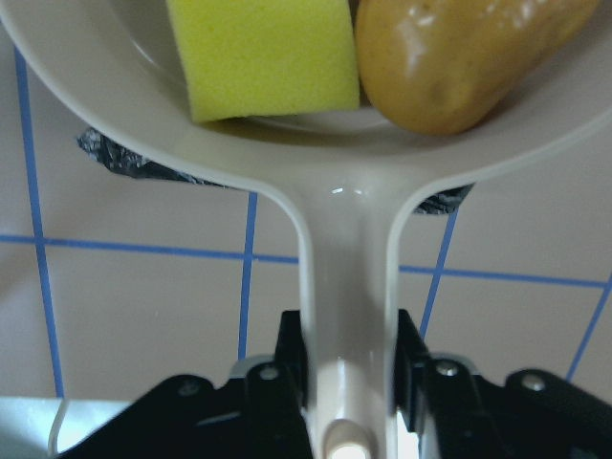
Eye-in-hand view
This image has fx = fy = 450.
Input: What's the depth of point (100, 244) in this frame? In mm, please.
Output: 507 millimeters from the camera.
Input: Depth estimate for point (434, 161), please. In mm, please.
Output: Around 151 millimeters.
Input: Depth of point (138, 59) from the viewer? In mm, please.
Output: Maybe 173 millimeters.
